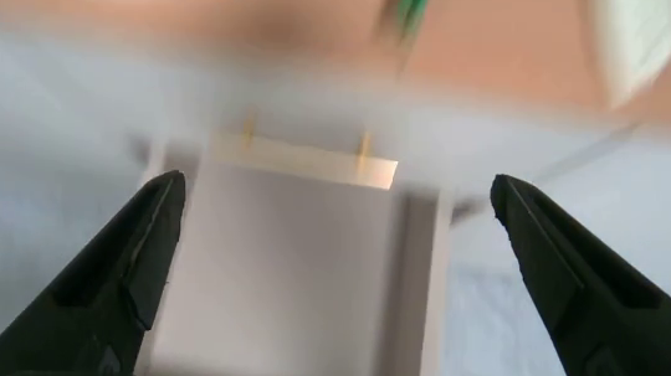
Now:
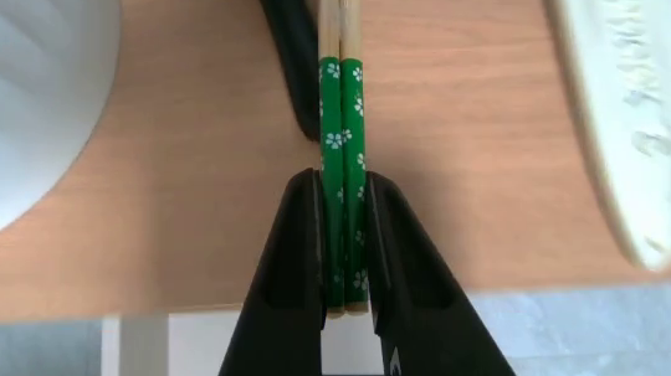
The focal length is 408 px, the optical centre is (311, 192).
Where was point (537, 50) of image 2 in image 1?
out of view
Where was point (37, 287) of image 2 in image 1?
[181, 27]
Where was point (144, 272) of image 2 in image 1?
[262, 36]
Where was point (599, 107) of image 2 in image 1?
[611, 8]
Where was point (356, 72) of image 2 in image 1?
out of view
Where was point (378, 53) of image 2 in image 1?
out of view
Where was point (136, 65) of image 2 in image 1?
out of view
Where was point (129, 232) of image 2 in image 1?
[257, 7]
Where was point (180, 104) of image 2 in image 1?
out of view
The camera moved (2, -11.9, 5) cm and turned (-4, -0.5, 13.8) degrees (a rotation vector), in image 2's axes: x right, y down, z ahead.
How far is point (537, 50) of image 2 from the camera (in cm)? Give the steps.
Same point in image 1: out of view, so can't triangulate
Depth by eye ≈ 17.5 cm
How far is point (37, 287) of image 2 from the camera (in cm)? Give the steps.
Same point in image 1: (181, 27)
Lens distortion: small
With the camera's turn undone = (181, 27) rotated by (4, 0.5, -13.8) degrees = (141, 31)
Shift in y = 31 - 287 = -256 px
Pixels from centre = 31 - 192 = -161 px
Depth = (focal length × move down - pixels from centre × move ahead) / shift = (408 × (-11.9) - (-161) × 5) / (-256) = (-4855.2 - (-805)) / (-256) = -4050.2 / (-256) = 15.8 cm
